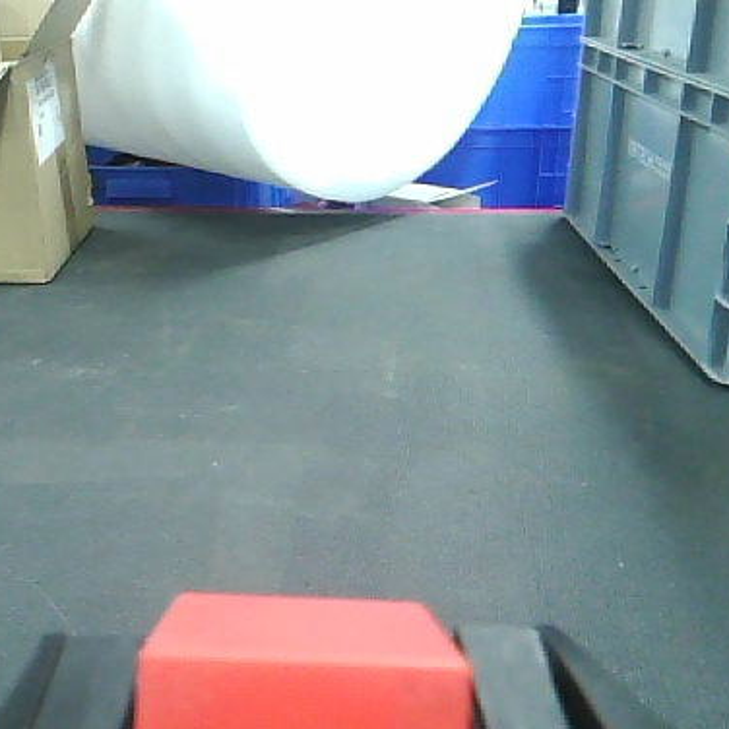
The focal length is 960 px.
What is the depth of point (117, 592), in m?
0.576
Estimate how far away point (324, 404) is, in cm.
80.3
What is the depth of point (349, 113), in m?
1.161
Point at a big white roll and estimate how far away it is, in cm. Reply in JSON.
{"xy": [328, 97], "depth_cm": 113.3}
